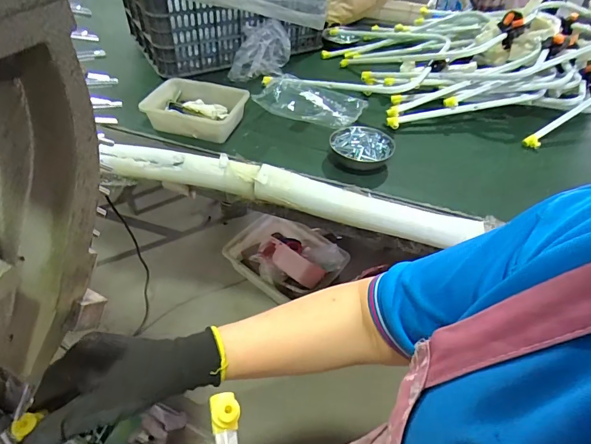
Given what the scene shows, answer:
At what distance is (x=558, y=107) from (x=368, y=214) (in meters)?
0.684

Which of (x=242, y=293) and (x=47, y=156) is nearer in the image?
(x=47, y=156)

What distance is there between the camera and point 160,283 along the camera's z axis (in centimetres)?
170.0

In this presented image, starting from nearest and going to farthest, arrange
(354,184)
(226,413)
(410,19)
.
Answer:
(226,413)
(354,184)
(410,19)

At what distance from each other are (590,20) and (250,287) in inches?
59.28

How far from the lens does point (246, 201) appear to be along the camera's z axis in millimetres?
918

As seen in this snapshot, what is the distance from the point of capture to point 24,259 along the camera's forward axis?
0.226m

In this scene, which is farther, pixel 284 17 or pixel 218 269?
pixel 218 269

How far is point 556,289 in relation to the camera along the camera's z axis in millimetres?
202

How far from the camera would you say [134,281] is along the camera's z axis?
1733mm

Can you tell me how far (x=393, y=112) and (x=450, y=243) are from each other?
1.434 feet

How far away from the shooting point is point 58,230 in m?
0.217

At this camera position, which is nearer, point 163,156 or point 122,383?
point 122,383

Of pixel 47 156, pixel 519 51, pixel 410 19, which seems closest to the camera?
pixel 47 156

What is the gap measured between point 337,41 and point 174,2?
0.623 metres

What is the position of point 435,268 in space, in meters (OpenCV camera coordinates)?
(0.114, 0.038, 0.312)

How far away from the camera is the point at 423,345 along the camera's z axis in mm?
257

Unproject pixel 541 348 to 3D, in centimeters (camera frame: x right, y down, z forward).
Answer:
(12.4, 6.4, 19.2)

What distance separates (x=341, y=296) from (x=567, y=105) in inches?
40.29

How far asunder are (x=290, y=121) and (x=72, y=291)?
884 mm

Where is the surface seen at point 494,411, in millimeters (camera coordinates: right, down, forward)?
(98, 94, 189)

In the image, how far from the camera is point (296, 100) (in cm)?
100.0

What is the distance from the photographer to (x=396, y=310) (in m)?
0.328
